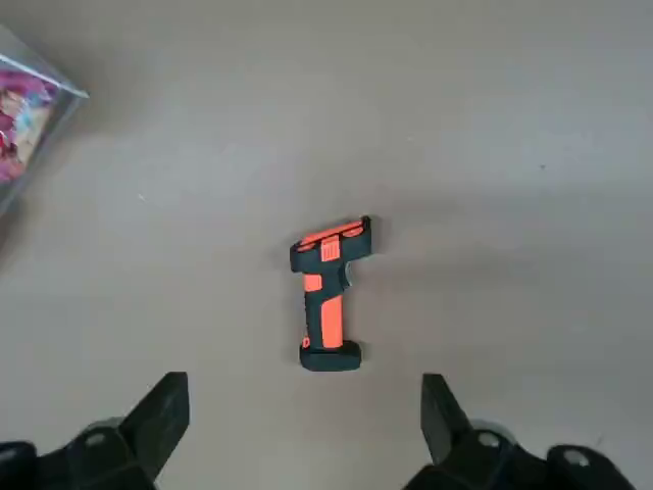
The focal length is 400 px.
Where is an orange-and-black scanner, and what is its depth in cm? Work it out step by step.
Location: (328, 296)
Edges: (331, 227), (331, 371)
Size in pixels = 371 - 227 = 144 px
Actual size ≈ 18.6 cm
Depth = focal length * actual size / size in pixels = 400 * 18.6 / 144 = 51.7 cm
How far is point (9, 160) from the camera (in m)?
0.451
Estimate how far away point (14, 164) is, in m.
0.457
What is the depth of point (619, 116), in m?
0.478
